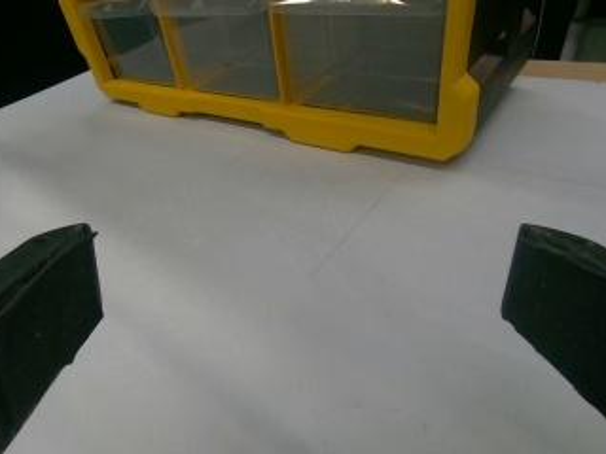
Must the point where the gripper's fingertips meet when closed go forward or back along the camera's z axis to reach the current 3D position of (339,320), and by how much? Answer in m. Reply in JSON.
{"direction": "forward", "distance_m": 0.074}

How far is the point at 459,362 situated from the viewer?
16.6 cm

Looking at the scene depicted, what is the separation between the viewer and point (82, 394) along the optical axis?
0.550 ft

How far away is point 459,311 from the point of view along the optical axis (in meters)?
0.18

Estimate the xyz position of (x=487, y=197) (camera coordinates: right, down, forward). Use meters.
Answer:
(0.104, -0.017, 0.243)

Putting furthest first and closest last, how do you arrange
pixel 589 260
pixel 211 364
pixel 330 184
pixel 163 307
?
pixel 330 184, pixel 163 307, pixel 211 364, pixel 589 260

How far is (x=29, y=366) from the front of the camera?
6.3 centimetres

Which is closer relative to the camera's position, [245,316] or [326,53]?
[245,316]

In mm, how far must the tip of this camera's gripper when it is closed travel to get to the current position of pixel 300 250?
113

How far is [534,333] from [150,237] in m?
0.22

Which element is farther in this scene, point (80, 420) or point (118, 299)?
point (118, 299)

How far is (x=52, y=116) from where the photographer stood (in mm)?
440

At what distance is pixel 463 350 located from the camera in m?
0.17

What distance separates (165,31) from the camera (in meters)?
0.34

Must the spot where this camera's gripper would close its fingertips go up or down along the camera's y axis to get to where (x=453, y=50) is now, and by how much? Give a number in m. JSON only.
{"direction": "up", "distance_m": 0.099}

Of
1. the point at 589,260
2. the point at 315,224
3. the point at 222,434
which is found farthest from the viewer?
the point at 315,224

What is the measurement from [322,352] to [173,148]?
23.7 centimetres

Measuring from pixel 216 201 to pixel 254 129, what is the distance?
0.10m

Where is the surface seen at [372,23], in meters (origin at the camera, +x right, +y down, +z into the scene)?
(0.040, -0.119, 0.244)

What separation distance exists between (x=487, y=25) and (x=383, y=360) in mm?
194

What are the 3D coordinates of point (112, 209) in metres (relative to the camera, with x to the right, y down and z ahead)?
(-0.134, -0.013, 0.279)

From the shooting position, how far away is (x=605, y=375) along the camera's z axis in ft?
0.24

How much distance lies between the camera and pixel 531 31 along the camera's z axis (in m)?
0.33

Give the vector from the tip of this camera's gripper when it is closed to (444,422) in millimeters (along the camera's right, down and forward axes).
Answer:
(50, 62, 35)

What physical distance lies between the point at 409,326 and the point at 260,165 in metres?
0.17

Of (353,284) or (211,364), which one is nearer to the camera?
(211,364)

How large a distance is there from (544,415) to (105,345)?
0.18m
